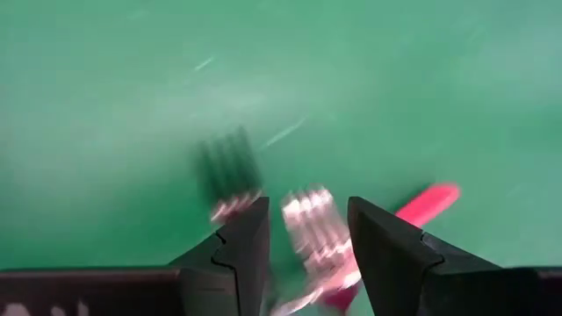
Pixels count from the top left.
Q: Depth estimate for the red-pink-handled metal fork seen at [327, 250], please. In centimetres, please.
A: Around 14.8 cm
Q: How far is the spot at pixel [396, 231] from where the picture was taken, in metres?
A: Around 0.075 m
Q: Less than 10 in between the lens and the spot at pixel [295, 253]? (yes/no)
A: Yes
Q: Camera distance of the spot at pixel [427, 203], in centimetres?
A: Around 16.7 cm
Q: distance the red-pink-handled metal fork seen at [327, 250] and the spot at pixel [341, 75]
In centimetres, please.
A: Around 9.8 cm
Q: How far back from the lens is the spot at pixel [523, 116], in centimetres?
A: Around 20.2 cm
